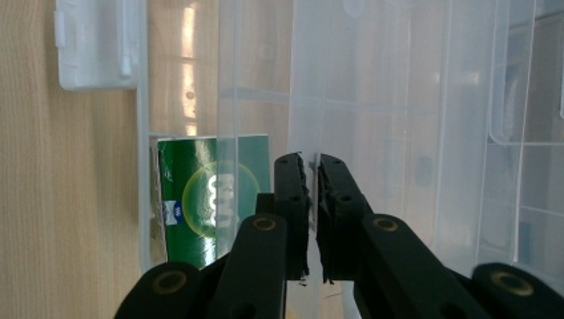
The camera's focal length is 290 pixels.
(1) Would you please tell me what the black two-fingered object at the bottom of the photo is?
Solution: A robot gripper
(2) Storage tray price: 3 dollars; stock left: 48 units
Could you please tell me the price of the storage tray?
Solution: 3 dollars
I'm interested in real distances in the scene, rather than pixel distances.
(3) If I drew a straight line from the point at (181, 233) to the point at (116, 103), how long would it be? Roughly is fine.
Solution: 0.13 metres
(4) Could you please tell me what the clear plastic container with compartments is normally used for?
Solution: Storing and sorting small items
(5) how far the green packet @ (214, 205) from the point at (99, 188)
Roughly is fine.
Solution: 0.11 metres
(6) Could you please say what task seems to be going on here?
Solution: The gripper seems to be picking up or placing something in a clear plastic container.
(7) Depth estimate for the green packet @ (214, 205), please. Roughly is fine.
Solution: 0.18 metres
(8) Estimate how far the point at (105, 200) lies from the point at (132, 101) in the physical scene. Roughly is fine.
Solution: 0.08 metres
